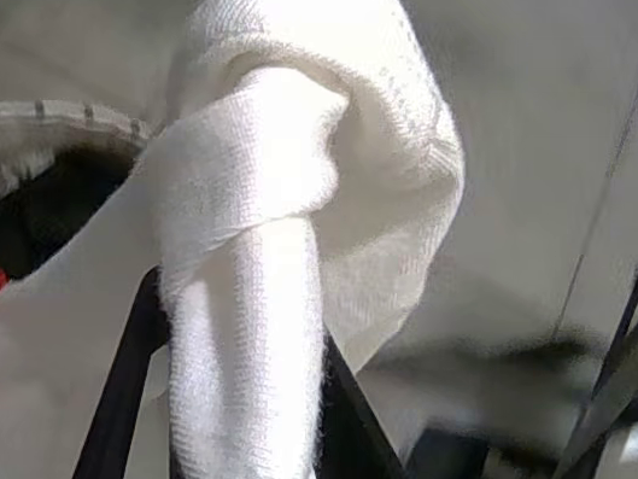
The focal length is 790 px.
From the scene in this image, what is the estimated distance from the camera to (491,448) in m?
0.744

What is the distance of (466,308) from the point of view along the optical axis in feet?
3.520

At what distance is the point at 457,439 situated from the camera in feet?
2.394

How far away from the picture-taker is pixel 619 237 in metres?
1.184

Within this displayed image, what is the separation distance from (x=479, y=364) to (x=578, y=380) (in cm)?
9.1

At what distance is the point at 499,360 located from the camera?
784 millimetres

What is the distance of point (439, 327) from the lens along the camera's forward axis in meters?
1.054

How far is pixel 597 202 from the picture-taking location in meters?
1.196

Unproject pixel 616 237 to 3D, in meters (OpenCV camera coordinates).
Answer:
(0.393, 0.001, 1.183)

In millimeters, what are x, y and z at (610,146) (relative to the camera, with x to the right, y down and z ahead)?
(399, -127, 1239)

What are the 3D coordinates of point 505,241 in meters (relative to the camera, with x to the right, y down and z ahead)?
(0.240, 0.006, 1.129)

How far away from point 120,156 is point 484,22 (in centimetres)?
76.2

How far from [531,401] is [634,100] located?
0.682 m

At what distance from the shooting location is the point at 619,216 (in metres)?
1.198

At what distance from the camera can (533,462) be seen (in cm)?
73.8
